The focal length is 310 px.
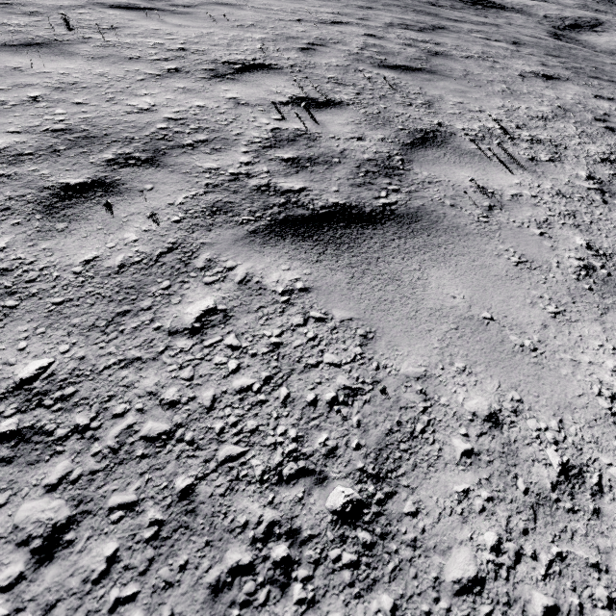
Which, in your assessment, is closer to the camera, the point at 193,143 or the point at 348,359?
the point at 348,359

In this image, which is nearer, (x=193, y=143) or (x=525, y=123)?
(x=193, y=143)

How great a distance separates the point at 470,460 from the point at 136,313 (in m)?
1.33

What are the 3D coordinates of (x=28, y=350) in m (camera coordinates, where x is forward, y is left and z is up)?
(1.08, 0.98, -0.15)

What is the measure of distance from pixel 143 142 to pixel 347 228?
151cm

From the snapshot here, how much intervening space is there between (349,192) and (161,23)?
185 inches

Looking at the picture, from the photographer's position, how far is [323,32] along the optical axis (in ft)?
16.9

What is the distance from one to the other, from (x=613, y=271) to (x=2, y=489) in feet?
9.53

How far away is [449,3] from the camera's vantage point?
212 ft

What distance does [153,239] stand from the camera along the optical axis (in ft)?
4.90

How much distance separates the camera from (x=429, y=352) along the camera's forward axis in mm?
1273

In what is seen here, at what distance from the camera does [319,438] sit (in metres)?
1.01

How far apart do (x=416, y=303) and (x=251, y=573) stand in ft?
3.79

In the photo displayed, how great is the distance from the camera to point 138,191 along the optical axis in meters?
1.70

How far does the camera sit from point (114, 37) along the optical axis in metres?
3.70

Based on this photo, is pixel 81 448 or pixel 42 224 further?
pixel 42 224

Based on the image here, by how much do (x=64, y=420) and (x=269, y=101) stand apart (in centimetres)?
299

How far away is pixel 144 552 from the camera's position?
787 millimetres

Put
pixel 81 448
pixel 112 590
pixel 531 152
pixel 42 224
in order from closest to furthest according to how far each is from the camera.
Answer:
pixel 112 590 < pixel 81 448 < pixel 42 224 < pixel 531 152

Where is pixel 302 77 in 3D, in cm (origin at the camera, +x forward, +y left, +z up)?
(346, 6, 259)

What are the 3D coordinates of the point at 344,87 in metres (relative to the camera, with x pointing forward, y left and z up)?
(3.47, -0.41, 2.49)

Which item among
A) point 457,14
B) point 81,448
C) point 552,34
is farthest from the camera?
point 552,34

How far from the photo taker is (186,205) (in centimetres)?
170
